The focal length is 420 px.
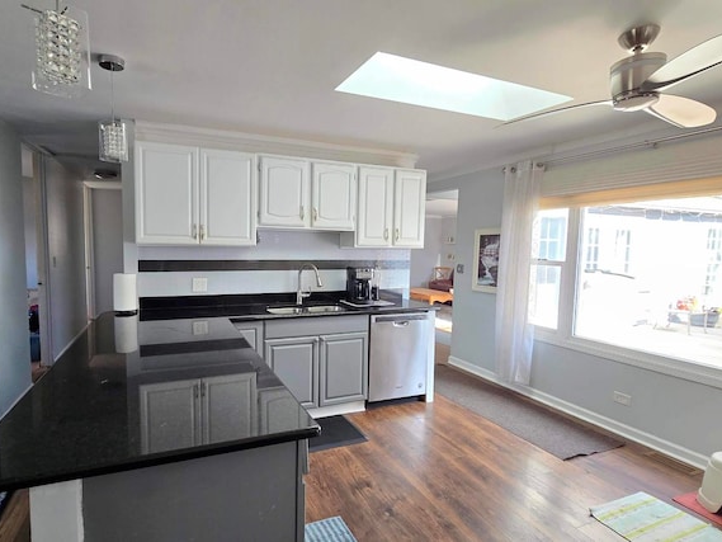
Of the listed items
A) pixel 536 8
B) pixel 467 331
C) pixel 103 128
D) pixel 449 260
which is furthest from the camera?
pixel 449 260

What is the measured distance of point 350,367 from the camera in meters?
3.47

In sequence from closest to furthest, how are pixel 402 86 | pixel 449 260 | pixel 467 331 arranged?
1. pixel 402 86
2. pixel 467 331
3. pixel 449 260

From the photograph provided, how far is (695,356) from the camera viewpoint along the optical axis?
114 inches

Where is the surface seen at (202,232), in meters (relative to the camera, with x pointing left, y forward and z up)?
(1.19, 3.13, 0.29)

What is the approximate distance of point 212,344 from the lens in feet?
6.67

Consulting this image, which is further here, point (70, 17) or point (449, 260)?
point (449, 260)

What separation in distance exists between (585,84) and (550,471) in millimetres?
2357

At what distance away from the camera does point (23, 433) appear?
1.09 m

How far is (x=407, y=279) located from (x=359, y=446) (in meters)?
1.86

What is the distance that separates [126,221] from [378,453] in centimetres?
254

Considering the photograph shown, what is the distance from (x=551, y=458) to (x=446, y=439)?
71 centimetres

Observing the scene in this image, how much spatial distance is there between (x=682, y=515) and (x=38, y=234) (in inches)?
225

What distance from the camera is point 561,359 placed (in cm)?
371

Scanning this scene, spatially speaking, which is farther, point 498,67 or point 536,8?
point 498,67

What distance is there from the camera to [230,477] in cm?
113

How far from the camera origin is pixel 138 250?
3.29 m

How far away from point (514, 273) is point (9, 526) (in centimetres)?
392

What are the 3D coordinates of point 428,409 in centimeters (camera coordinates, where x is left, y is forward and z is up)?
(-59, 366, -122)

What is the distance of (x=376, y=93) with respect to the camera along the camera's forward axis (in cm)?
257

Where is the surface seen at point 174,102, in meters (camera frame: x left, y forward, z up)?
(1.23, 2.73, 1.11)

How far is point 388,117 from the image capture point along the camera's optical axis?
297cm

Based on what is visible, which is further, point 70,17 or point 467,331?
point 467,331
